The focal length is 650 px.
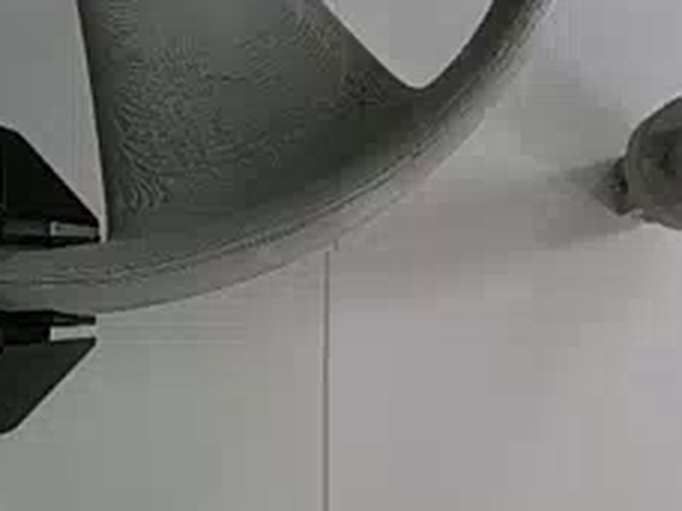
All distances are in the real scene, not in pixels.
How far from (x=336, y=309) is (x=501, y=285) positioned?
0.336 ft

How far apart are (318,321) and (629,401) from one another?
0.198 meters

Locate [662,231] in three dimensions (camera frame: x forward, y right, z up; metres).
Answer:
(0.394, 0.199, 0.015)

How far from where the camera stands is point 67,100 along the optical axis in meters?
0.415

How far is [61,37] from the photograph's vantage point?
16.46 inches

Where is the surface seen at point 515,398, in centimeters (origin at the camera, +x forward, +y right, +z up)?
(39.1, 10.8, -8.8)

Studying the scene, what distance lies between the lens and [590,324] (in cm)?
39.2

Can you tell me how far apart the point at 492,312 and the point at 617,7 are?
208 mm

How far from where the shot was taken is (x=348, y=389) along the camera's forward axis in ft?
1.297

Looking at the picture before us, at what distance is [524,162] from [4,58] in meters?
0.336

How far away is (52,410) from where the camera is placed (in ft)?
1.319

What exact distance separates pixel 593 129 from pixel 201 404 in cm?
29.7

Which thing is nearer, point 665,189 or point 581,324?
point 665,189

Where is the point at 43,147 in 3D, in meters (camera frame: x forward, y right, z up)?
(0.414, -0.188, 0.068)

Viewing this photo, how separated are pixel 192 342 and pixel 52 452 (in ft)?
0.368

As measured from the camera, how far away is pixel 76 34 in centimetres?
41.9

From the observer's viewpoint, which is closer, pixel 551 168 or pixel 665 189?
pixel 665 189

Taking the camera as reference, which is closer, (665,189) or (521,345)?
(665,189)

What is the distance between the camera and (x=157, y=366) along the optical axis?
40.1cm

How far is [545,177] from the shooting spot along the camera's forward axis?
40.0 centimetres

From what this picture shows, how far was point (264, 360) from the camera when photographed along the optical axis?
1.308ft
